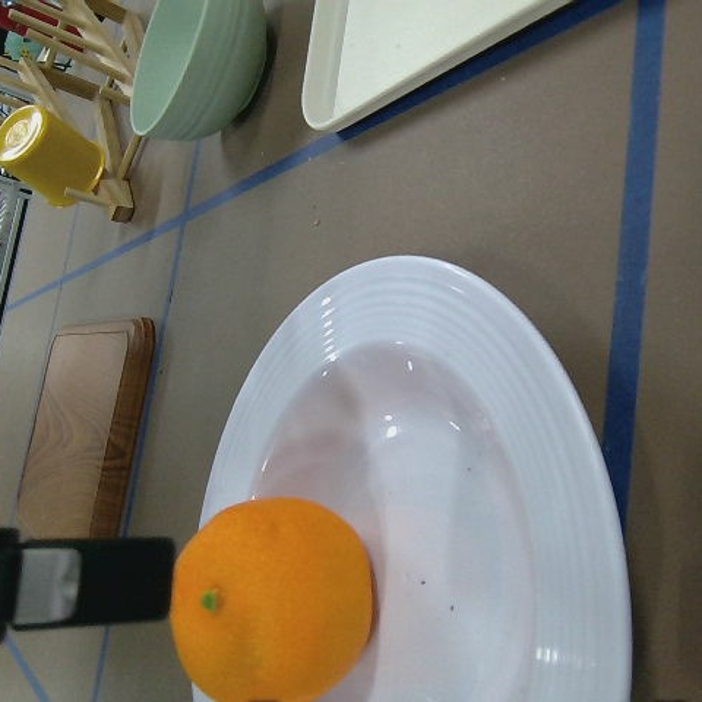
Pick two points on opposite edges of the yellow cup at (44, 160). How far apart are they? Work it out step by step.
Physical size ≈ 6.5 cm
Edge pixels: (28, 184), (68, 126)
Size in the image = √((68 - 28)² + (184 - 126)²) = 70 px
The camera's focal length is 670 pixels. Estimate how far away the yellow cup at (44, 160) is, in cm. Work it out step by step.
Depth = focal length · physical size / size in the image = 670 · 6.5 / 70 = 62.2 cm
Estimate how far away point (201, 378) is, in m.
0.44
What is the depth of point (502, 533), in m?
0.21
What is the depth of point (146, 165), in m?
0.64
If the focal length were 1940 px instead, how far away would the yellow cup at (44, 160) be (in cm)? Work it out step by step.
Depth = focal length · physical size / size in the image = 1940 · 6.5 / 70 = 180.1 cm
